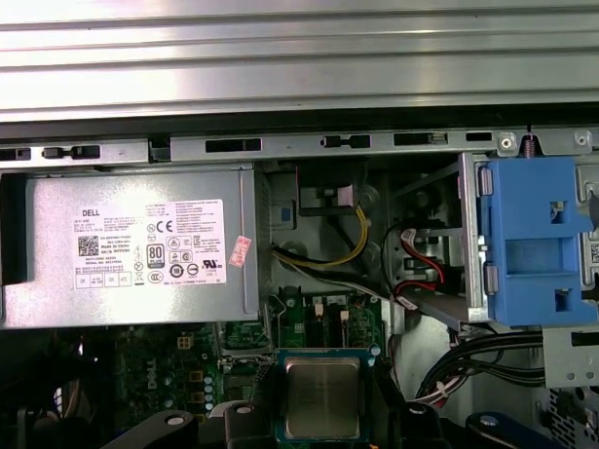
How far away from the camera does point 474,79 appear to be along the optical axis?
363 millimetres

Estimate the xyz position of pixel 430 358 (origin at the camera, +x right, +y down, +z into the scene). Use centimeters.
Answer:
(12.0, 12.3, 35.0)

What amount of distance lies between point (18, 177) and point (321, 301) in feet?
0.764

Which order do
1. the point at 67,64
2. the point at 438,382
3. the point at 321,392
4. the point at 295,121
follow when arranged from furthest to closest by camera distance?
1. the point at 67,64
2. the point at 438,382
3. the point at 295,121
4. the point at 321,392

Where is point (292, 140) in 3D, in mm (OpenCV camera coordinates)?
(-3, -41, 189)

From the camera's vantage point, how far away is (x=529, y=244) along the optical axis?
191 mm

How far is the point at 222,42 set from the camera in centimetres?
36.1

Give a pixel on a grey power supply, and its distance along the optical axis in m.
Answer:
[127,244], 0.195 m

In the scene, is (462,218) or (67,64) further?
(67,64)

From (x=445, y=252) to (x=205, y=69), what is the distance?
27.7cm

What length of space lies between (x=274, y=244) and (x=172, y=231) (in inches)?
5.60

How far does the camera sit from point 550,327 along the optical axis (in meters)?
0.191

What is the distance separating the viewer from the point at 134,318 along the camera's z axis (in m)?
0.194

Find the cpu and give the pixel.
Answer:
(322, 394)

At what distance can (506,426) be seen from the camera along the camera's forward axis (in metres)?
0.104

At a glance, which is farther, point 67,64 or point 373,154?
point 67,64

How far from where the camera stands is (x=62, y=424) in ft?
0.748

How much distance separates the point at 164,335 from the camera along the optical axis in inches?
13.07

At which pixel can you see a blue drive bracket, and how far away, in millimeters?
(530,240), 190 millimeters

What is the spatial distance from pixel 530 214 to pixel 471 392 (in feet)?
0.774
